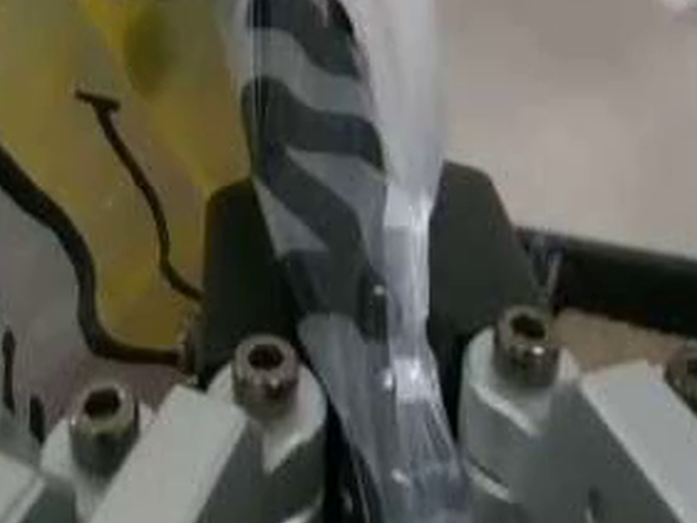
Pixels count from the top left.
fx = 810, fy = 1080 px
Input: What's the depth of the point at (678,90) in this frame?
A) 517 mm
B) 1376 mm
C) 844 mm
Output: A
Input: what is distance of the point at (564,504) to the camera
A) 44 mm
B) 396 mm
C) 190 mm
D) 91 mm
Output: D
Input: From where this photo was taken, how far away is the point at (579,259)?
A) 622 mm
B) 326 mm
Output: A
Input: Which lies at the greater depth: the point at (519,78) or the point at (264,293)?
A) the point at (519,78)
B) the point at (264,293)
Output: A
